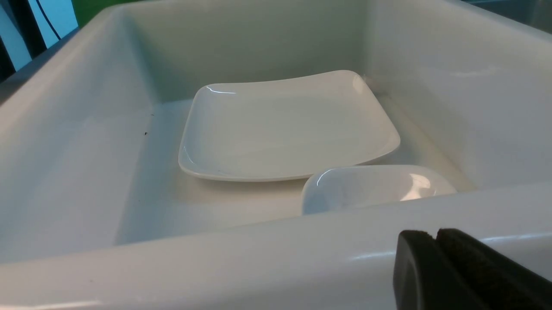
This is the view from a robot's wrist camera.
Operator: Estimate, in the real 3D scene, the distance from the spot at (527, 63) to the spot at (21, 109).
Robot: roughly 373 millimetres
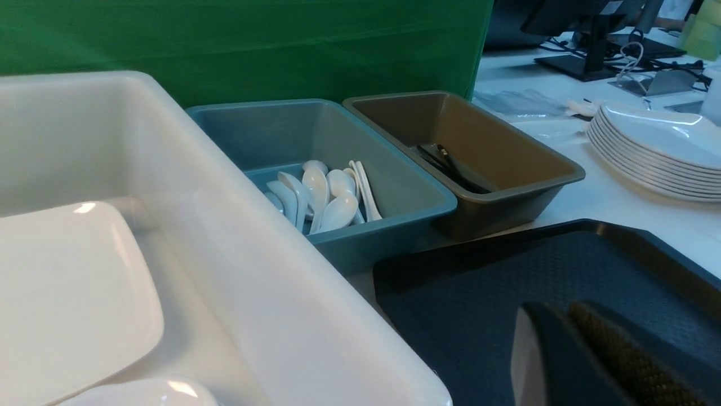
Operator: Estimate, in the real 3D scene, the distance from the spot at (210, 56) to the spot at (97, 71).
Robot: roughly 125 millimetres
